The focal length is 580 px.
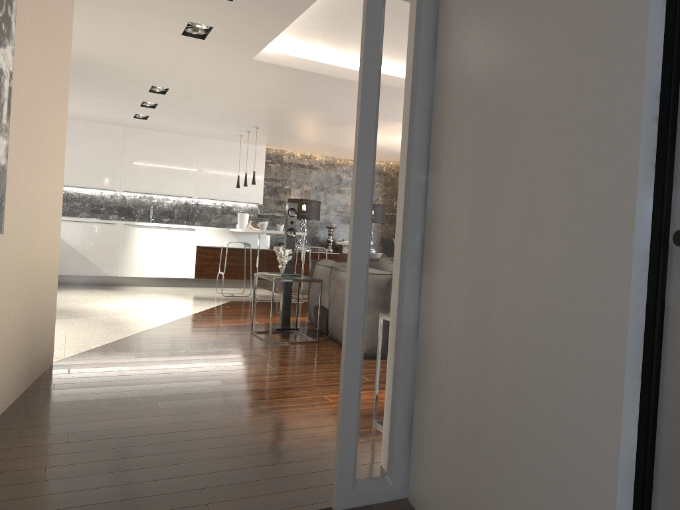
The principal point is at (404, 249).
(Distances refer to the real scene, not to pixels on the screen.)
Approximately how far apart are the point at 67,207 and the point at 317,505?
883 cm

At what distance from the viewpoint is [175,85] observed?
21.0 feet

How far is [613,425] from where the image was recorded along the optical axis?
3.65ft

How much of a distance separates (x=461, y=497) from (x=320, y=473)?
79cm

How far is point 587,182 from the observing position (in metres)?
1.23

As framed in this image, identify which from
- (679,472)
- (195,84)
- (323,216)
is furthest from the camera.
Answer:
(323,216)

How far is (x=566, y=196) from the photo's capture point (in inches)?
51.1

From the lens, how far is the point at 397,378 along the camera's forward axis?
2.10 m

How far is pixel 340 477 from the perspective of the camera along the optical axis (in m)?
2.00

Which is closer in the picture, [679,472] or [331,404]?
[679,472]

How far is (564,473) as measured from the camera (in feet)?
4.09

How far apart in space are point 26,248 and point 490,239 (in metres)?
2.61

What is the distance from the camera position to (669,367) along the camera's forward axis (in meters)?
1.06

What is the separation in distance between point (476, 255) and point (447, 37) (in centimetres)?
81

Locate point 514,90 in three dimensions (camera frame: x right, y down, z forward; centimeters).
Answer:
(29, -42, 155)

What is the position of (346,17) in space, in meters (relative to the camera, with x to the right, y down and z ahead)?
(-0.46, -1.84, 4.63)

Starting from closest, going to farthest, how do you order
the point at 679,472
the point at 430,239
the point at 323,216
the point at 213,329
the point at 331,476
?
the point at 679,472, the point at 430,239, the point at 331,476, the point at 213,329, the point at 323,216

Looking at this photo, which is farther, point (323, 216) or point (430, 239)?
point (323, 216)

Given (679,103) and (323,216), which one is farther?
(323,216)

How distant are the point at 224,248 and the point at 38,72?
681 cm

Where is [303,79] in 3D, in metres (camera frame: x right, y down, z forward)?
(-1.00, -1.69, 5.82)

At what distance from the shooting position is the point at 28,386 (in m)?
3.25

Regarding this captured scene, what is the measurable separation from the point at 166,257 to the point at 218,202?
1477 mm
